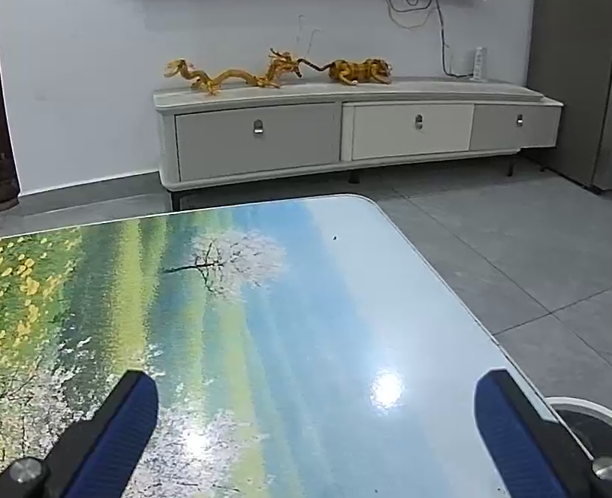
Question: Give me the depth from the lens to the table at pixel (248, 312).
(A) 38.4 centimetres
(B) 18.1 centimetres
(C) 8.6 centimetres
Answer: (A)

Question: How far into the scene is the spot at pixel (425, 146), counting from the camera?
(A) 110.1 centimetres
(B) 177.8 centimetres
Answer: (B)

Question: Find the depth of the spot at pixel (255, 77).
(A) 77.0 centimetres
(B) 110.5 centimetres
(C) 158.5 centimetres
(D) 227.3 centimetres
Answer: (C)

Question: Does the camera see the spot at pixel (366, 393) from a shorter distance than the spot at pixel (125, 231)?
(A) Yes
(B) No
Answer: (A)

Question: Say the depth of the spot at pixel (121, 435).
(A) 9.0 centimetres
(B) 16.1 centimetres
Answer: (A)

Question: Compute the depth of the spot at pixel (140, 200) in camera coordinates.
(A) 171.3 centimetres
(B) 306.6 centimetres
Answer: (A)

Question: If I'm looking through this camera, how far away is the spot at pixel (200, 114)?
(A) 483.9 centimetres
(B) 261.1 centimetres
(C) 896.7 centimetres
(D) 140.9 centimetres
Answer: (D)

